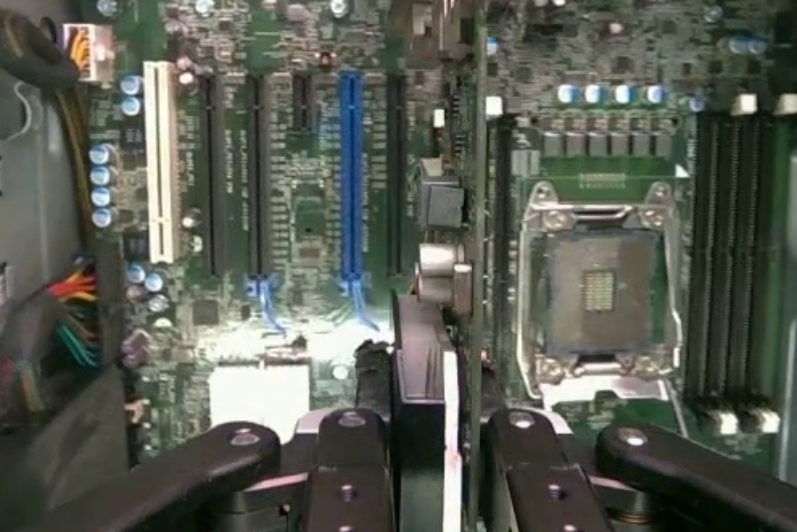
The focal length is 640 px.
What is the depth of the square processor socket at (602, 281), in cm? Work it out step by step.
True size ≈ 5.7 cm
Edge pixels: (602, 232), (602, 352)
Apparent size = 352 - 232 = 120 px
Distance = focal length × true size / apparent size = 640 × 5.7 / 120 = 30.4 cm
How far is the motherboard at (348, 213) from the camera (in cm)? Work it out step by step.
True size ≈ 31.2 cm
Edge pixels: (97, 213), (781, 213)
Apparent size = 781 - 97 = 684 px
Distance = focal length × true size / apparent size = 640 × 31.2 / 684 = 29.2 cm
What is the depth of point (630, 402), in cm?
30.0
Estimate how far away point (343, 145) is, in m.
0.279
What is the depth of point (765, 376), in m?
0.302
